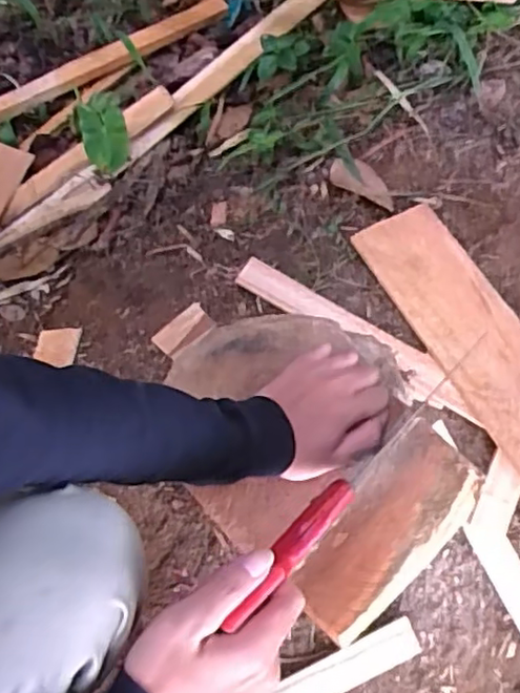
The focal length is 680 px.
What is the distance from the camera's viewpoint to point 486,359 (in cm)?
75.9

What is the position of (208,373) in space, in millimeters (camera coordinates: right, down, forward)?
(-48, 25, 632)

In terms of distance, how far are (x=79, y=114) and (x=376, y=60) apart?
17.92 inches

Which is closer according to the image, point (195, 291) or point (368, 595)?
point (368, 595)

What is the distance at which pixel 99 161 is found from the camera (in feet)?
3.43

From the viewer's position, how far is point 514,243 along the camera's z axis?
0.82 m

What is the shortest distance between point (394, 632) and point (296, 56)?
2.629ft

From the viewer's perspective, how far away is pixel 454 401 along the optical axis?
75.4 centimetres

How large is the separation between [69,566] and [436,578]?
494 mm

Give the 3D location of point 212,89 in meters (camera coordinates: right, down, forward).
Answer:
(-0.074, -0.401, 1.064)

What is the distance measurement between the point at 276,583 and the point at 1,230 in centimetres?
81.7

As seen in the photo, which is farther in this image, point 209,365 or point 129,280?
point 129,280

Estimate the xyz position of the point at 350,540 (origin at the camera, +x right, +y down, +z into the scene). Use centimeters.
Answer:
(7.6, 16.3, 57.5)

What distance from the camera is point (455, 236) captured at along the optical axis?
0.84 metres

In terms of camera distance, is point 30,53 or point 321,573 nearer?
point 321,573

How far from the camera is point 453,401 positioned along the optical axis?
0.76m

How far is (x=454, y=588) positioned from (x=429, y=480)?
8.96 inches

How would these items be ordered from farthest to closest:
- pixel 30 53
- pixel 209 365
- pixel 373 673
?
1. pixel 30 53
2. pixel 373 673
3. pixel 209 365

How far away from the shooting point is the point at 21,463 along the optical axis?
1.191 ft

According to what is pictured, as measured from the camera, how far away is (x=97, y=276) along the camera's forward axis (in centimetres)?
91.3

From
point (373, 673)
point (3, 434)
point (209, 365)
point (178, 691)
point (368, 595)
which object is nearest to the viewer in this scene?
point (3, 434)

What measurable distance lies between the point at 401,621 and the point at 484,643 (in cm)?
11.1

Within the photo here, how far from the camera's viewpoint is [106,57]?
1.14 metres
